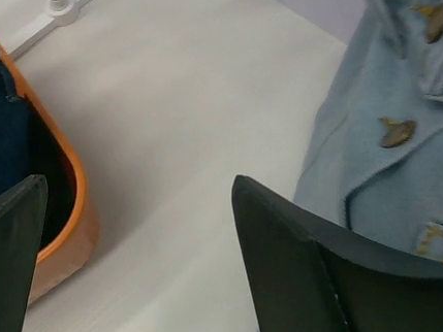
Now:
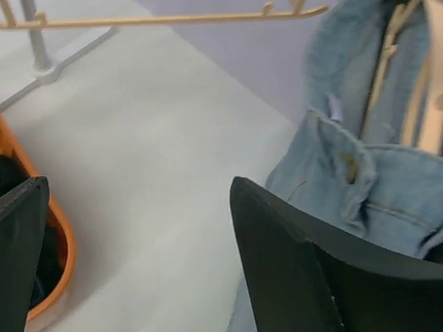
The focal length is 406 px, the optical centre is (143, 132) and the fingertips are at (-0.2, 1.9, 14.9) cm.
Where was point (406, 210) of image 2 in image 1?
out of view
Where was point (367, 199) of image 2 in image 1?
out of view
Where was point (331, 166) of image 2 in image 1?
[402, 38]
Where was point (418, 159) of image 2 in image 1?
out of view
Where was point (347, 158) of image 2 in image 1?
[427, 8]
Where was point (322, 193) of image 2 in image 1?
[390, 77]
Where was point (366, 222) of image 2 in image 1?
out of view
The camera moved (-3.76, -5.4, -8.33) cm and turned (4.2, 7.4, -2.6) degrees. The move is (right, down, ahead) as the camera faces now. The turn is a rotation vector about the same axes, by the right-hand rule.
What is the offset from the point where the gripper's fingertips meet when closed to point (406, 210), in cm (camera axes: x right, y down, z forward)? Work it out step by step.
In image 1: out of view, so can't triangulate
Estimated depth: about 22.8 cm
Right of the camera: about 15.0 cm
Down from the camera: about 4.5 cm
From the fingertips = (right, down, depth) - fingertips = (15.0, 4.5, 22.8) - (-0.2, 1.9, 14.9) = (15.2, 2.6, 7.9) cm
Would closing now pinch that exact spot? no
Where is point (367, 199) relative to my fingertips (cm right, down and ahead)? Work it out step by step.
In image 1: out of view, so can't triangulate
Estimated depth: about 25.0 cm
Right of the camera = (x - centre x) * depth / focal length = (367 - 143) * 25.0 / 406 = 13.8 cm
Down from the camera = (y - centre y) * depth / focal length = (199 - 132) * 25.0 / 406 = 4.1 cm
From the fingertips = (right, down, depth) - fingertips = (13.8, 4.1, 25.0) - (-0.2, 1.9, 14.9) = (14.0, 2.2, 10.1) cm
Would closing now pinch that exact spot? no
